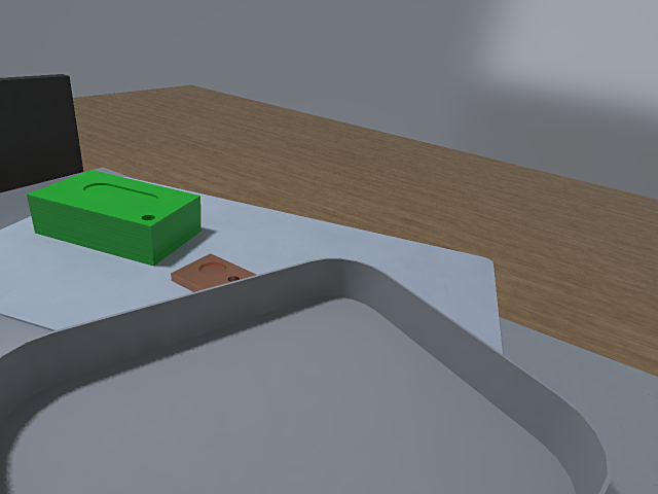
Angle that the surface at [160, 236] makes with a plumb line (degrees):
0°
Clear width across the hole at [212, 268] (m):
0.03 m
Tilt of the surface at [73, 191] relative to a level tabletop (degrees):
0°
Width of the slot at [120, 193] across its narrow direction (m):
0.04 m
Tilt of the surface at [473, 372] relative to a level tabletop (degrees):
90°
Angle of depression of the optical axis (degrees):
28°
